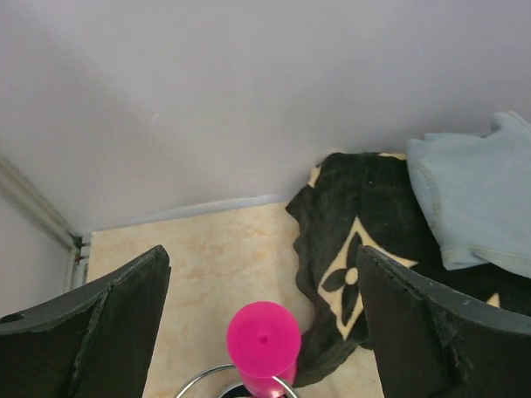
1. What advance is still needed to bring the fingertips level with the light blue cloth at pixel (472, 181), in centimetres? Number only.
24.9
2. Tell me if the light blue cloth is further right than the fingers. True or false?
true
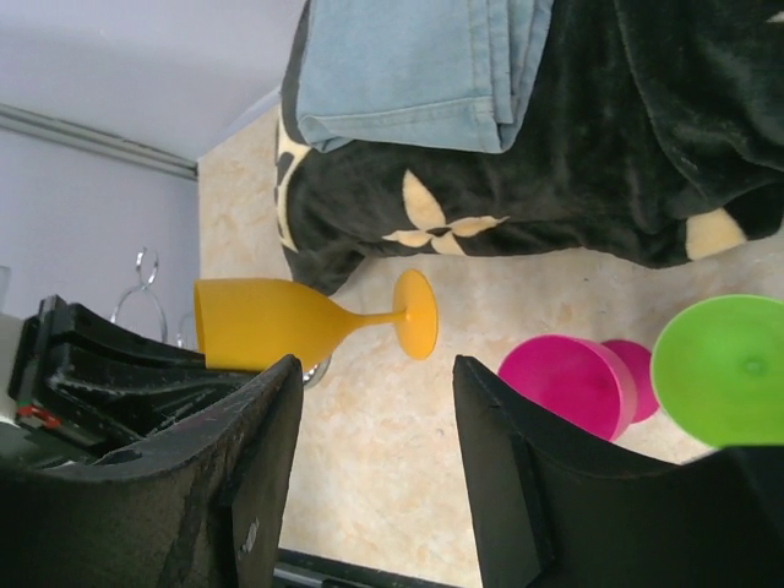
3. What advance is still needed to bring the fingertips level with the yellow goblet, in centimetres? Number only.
10.5
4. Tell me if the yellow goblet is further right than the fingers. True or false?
false
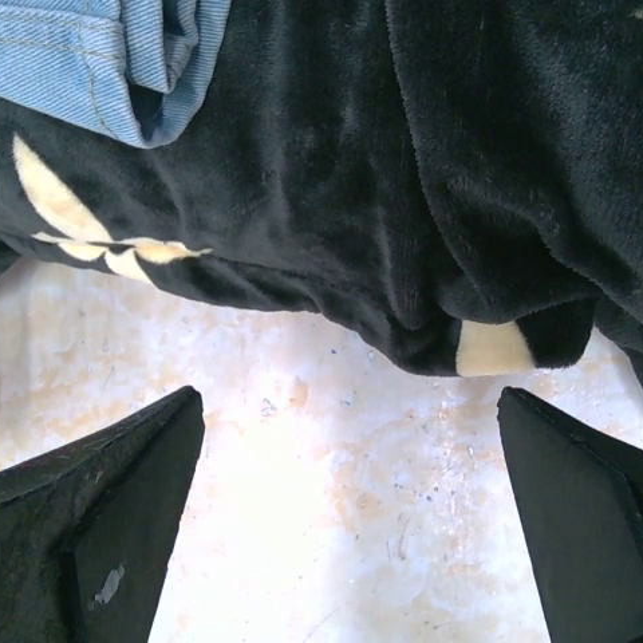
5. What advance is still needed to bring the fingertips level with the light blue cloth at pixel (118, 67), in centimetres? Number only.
7.8
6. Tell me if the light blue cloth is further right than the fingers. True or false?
false
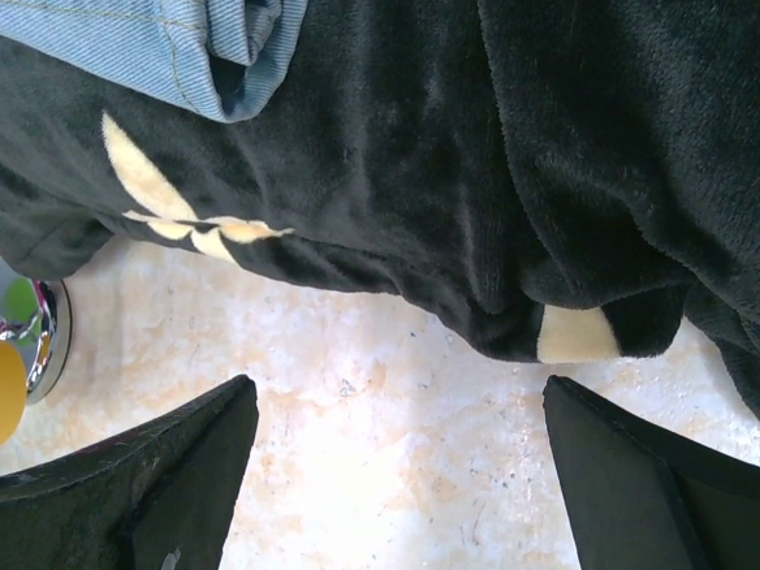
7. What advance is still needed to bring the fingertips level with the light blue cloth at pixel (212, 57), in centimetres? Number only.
8.0
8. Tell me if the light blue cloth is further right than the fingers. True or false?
false
